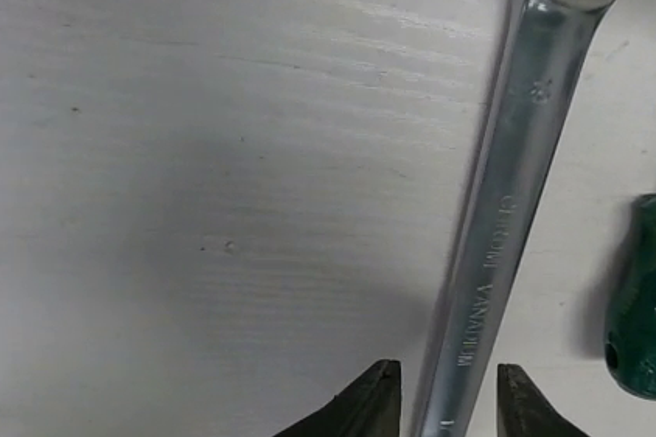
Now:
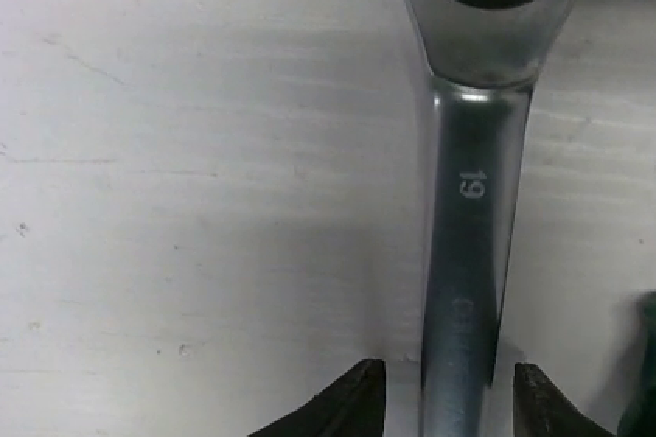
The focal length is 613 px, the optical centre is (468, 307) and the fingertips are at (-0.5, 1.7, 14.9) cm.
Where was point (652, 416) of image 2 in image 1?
[647, 295]
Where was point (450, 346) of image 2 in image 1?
[489, 238]
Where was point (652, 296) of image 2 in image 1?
[644, 198]
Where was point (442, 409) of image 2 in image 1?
[469, 300]
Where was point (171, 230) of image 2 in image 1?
[237, 122]
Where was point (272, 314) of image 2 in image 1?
[324, 210]
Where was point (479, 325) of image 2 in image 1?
[517, 220]
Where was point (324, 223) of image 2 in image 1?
[388, 120]
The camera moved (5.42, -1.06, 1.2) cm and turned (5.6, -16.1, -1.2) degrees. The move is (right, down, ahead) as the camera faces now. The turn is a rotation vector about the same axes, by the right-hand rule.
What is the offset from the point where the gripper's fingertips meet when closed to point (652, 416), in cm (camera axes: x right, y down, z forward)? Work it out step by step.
Same point in image 1: (647, 295)
Lens distortion: small
Corrected for the turn = (647, 295) rotated by (-5.6, 16.1, 1.2) degrees = (857, 364)
Disparity in x = 857 - 652 = 205 px
Pixels from centre = 857 - 468 = 389 px
Depth = (focal length · move right - pixels from centre · move ahead) / disparity = (613 · 5.42 - 389 · 1.2) / 205 = (3322.46 - 466.8) / 205 = 2855.66 / 205 = 13.9 cm
Right of the camera = (x - centre x) · depth / focal length = (652 - 468) · 13.9 / 613 = 4.2 cm
Down from the camera = (y - centre y) · depth / focal length = (416 - 307) · 13.9 / 613 = 2.5 cm
Offset = (right, down, depth) - fingertips = (4.2, 2.5, 13.9) - (-0.5, 1.7, 14.9) = (4.7, 0.8, -1.0) cm
Between the fingers? maybe
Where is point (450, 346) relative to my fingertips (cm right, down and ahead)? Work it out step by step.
Same point in image 1: (489, 238)
Lens distortion: small
Corrected for the turn = (489, 238) rotated by (-5.6, 16.1, 1.2) degrees = (668, 299)
Disparity in x = 668 - 450 = 218 px
Pixels from centre = 668 - 468 = 200 px
Depth = (focal length · move right - pixels from centre · move ahead) / disparity = (613 · 5.42 - 200 · 1.2) / 218 = (3322.46 - 240) / 218 = 3082.46 / 218 = 14.1 cm
Right of the camera = (x - centre x) · depth / focal length = (450 - 468) · 14.1 / 613 = -0.4 cm
Down from the camera = (y - centre y) · depth / focal length = (346 - 307) · 14.1 / 613 = 0.9 cm
Offset = (right, down, depth) - fingertips = (-0.4, 0.9, 14.1) - (-0.5, 1.7, 14.9) = (0.1, -0.8, -0.8) cm
Between the fingers? maybe
